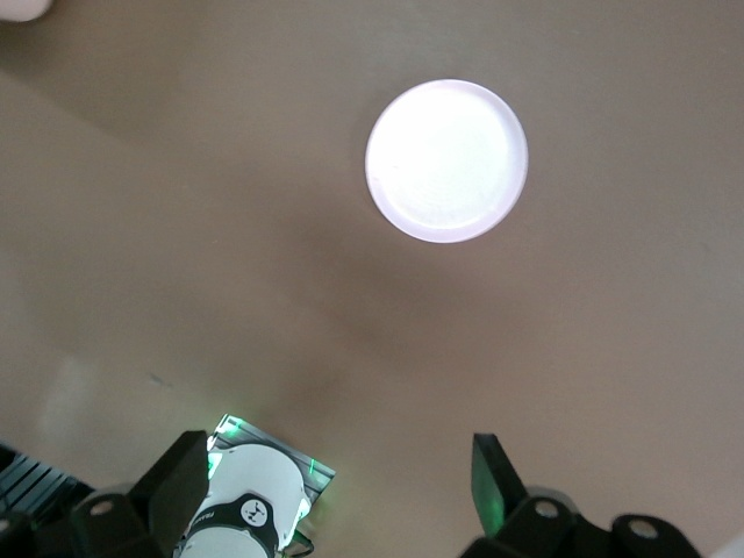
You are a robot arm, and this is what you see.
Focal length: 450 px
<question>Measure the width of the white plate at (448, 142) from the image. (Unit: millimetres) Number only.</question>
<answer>187</answer>
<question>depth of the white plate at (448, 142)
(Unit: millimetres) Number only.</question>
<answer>527</answer>
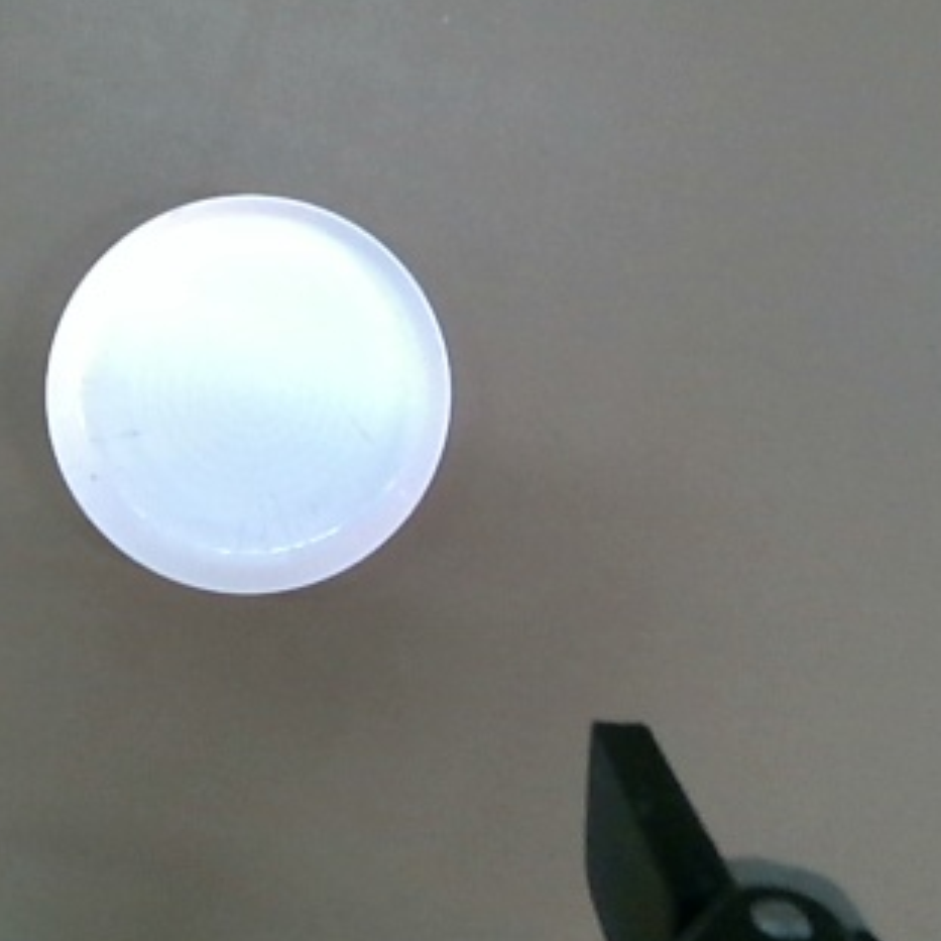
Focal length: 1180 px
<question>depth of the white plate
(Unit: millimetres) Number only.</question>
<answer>548</answer>
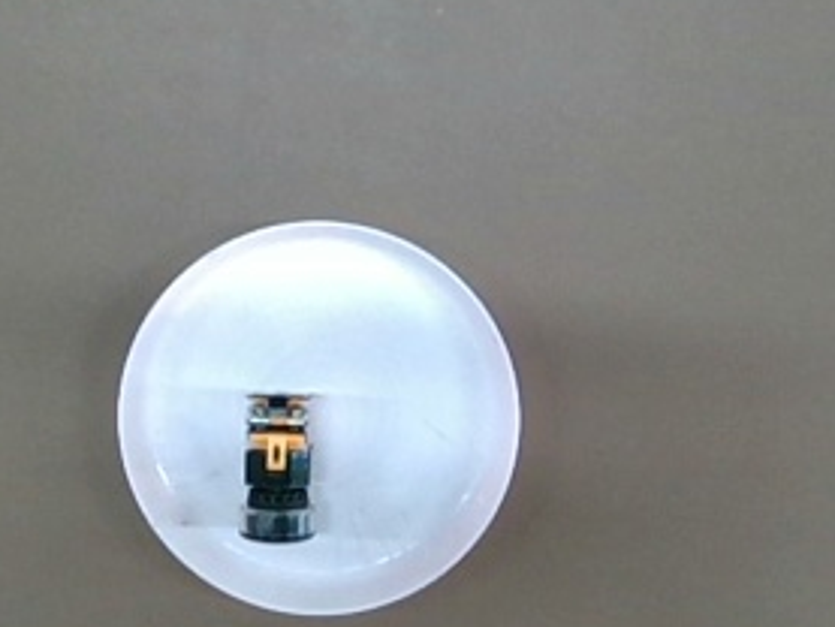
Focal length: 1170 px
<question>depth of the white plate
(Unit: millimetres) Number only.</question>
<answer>545</answer>
